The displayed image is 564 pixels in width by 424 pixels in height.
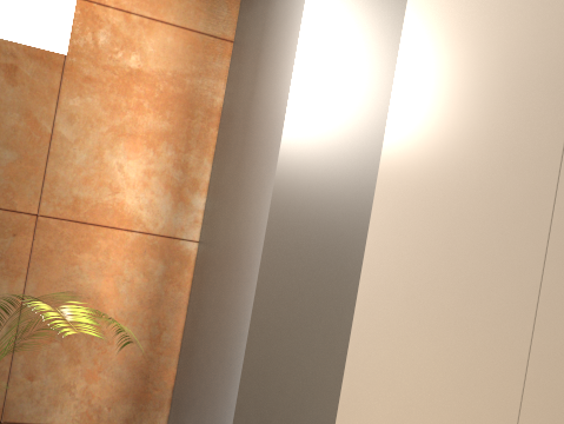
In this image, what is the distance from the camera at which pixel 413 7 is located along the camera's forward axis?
3.49m

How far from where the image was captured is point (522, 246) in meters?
2.90

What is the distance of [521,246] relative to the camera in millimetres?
2906

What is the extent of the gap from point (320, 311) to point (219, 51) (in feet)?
5.28

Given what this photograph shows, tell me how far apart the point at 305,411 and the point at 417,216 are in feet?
3.29

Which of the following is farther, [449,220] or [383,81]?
[383,81]

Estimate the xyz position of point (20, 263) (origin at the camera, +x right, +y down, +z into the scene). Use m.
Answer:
(-1.14, 0.22, 4.52)

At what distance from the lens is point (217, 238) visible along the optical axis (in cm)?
482

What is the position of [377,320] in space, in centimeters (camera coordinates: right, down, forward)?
(31, 35, 338)

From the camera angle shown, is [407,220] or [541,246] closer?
[541,246]

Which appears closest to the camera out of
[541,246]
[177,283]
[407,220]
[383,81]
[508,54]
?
[541,246]

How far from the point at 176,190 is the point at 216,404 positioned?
1.02m

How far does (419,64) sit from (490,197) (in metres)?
0.60

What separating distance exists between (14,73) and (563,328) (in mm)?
2699

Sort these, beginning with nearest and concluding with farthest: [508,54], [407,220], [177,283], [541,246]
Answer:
[541,246] → [508,54] → [407,220] → [177,283]

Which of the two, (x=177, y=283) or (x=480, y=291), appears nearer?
(x=480, y=291)

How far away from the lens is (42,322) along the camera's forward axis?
15.0 feet

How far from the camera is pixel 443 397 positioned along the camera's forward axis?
307 cm

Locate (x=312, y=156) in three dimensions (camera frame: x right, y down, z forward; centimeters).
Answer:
(12, -22, 407)

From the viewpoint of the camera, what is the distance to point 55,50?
4702mm

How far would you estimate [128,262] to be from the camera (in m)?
4.79

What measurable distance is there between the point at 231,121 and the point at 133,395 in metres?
1.35

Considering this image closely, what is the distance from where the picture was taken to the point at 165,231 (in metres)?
4.87
